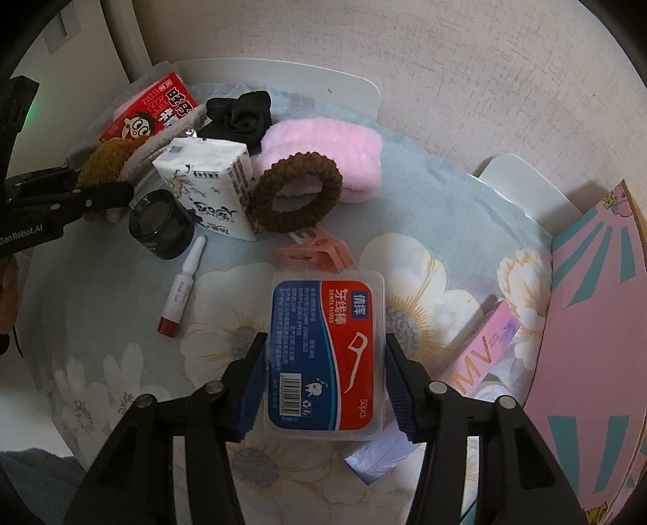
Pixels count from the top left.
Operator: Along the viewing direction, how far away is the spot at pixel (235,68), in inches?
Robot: 7.0 inches
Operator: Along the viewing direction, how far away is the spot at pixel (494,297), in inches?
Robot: 5.1 inches
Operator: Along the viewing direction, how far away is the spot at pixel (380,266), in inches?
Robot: 5.3 inches
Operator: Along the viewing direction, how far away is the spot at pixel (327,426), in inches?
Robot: 3.3 inches
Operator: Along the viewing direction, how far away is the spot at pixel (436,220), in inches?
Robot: 5.7 inches
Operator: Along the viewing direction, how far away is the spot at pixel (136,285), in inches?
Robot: 4.9 inches
